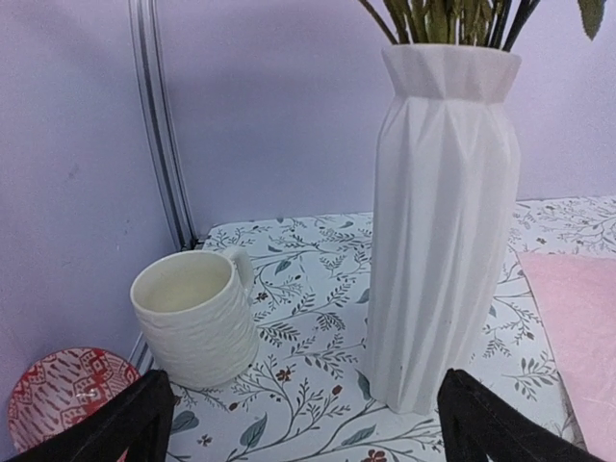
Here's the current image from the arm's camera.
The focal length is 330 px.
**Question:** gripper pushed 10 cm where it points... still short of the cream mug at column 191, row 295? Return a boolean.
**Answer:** True

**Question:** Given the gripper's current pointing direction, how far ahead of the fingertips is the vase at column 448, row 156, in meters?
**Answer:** 0.067

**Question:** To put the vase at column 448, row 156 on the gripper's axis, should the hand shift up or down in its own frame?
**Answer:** up

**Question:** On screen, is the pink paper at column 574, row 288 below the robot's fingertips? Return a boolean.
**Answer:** False

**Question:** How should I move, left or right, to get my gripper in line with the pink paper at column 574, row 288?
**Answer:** right

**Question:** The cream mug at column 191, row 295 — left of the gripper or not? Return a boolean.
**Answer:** True

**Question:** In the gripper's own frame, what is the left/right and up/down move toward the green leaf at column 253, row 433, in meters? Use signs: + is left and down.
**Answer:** [0.039, 0.142]

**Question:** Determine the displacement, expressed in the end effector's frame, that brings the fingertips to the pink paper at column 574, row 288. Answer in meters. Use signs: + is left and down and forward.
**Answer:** [-0.322, 0.107, 0.176]

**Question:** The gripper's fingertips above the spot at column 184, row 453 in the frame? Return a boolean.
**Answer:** True

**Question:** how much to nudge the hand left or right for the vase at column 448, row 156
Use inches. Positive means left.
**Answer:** -2.4

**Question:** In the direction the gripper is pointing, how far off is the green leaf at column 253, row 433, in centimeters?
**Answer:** 6.1

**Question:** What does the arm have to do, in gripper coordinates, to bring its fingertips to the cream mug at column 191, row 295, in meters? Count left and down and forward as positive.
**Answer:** [0.108, 0.096, 0.172]

